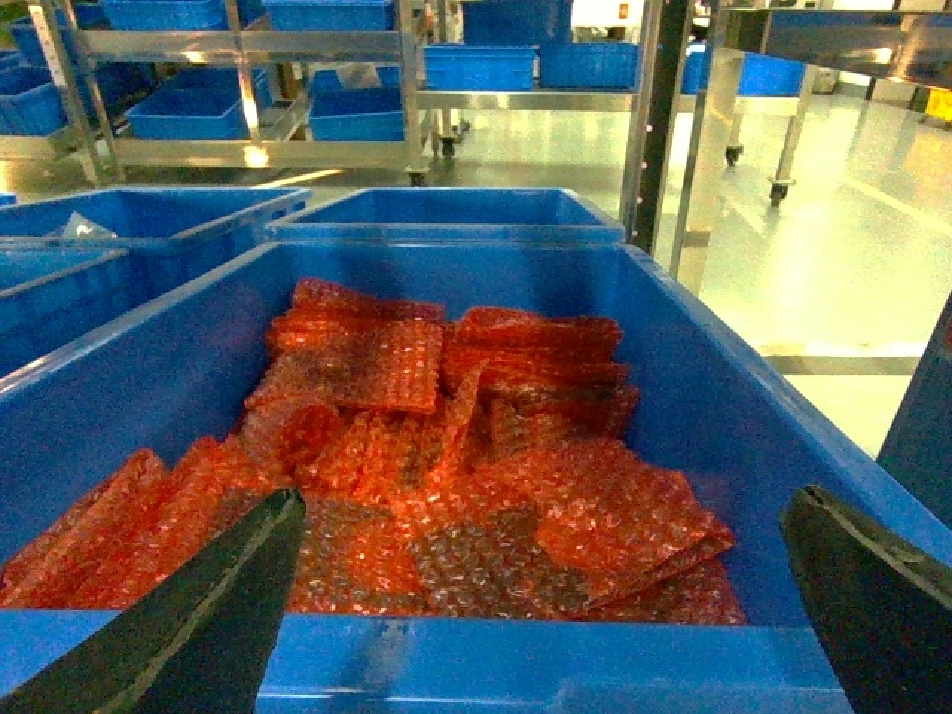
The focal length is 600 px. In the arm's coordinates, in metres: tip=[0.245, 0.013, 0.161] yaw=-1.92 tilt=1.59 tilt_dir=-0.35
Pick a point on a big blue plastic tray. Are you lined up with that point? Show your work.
Big blue plastic tray: at (613, 665)
Spot straight below the gripper: (526, 689)
Error right in the image ≈ 0.019 m
Error up in the image ≈ 0.006 m
Image right, in the arm's axes = (cos(yaw), sin(yaw)) = (cos(-1.92), sin(-1.92)) = (-0.342, -0.940)
Image up, in the arm's axes = (-sin(yaw), cos(yaw)) = (0.940, -0.342)
Move = error right × image right + error up × image up = 0.019 × (-0.342, -0.940) + 0.006 × (0.940, -0.342) = (-0.001, -0.020) m
Target = tip + move = (0.245, 0.013) + (-0.001, -0.020) = (0.244, -0.007) m
Distance to move = √((-0.001)² + (-0.020)²) = 0.02002 m
Lined up (within 0.02 m)? 0.02002 ≥ 0.02, so no
